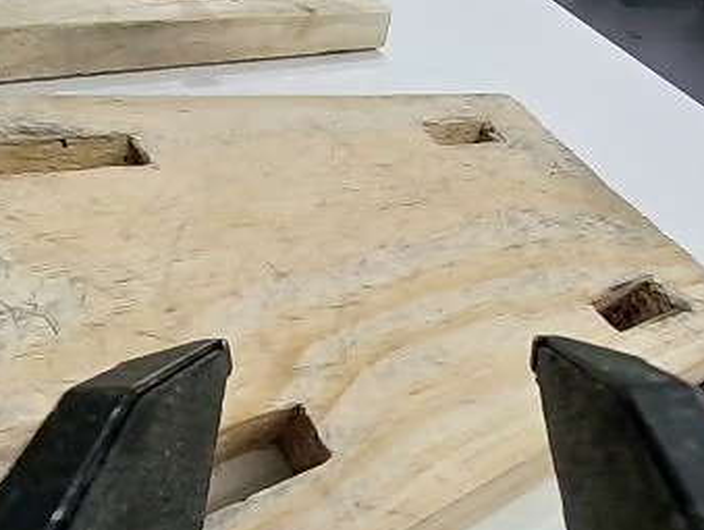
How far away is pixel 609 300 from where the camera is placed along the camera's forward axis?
0.609ft

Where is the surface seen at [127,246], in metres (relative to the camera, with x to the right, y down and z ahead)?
(-0.048, -0.004, 0.139)

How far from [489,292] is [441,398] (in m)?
0.044

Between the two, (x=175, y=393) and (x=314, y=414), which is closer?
(x=175, y=393)

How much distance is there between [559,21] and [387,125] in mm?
311

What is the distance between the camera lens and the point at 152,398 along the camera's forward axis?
2.95 inches

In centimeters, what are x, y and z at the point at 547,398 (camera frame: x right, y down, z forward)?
(3.0, 2.1, 9.5)

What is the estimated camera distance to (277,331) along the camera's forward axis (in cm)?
13.3

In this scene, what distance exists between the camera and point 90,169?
166mm

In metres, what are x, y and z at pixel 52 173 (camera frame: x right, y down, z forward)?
(-0.067, -0.020, 0.149)

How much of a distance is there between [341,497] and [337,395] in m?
0.022

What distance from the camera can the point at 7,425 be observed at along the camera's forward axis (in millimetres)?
102

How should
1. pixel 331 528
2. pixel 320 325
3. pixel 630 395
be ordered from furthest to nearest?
pixel 320 325 > pixel 331 528 > pixel 630 395

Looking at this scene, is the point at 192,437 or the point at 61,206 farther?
the point at 61,206

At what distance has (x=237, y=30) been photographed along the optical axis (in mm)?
253

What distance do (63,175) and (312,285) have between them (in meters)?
0.061

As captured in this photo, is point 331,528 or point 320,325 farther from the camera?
point 320,325

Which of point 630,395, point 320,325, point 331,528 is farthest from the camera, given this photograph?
point 320,325

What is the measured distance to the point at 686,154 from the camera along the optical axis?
0.363 meters

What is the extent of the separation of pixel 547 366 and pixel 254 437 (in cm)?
5.9

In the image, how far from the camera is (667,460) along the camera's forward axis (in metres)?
0.059

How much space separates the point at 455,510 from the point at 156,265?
0.262 ft

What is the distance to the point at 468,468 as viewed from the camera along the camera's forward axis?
12.1cm
